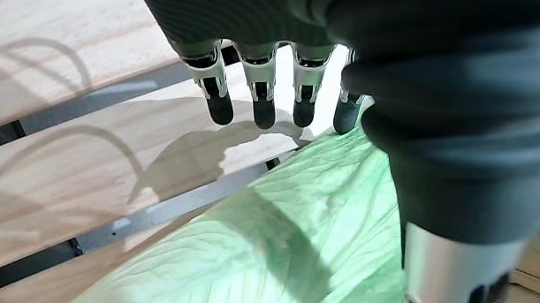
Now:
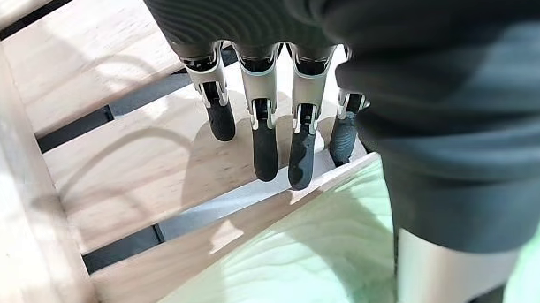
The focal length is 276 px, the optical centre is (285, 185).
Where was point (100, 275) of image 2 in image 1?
[13, 290]
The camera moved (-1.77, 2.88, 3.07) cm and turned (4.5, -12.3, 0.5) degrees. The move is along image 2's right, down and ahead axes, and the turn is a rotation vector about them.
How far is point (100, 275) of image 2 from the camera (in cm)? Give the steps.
Same point in image 1: (13, 290)
Lens distortion: small
Corrected for the turn = (13, 290) rotated by (-4.5, 12.3, -0.5) degrees = (106, 298)
Disparity in y = 298 - 275 = 23 px
Pixels from centre = 298 - 185 = 113 px
Depth = (focal length * move down - pixels from centre * move ahead) / disparity = (276 * 2.88 - 113 * 3.07) / 23 = (794.88 - 346.91) / 23 = 447.97 / 23 = 19.5 cm
